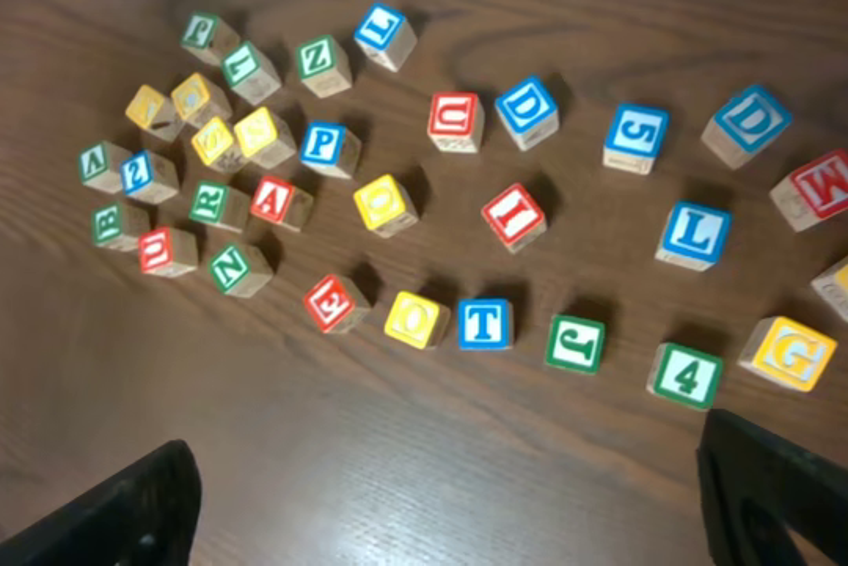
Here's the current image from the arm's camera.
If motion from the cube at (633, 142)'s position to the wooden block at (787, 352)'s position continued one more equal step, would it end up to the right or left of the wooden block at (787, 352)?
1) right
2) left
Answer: 1)
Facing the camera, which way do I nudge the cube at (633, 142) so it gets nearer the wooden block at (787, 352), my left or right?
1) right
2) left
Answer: 2)
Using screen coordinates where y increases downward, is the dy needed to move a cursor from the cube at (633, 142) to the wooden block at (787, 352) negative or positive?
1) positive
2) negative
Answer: 1)
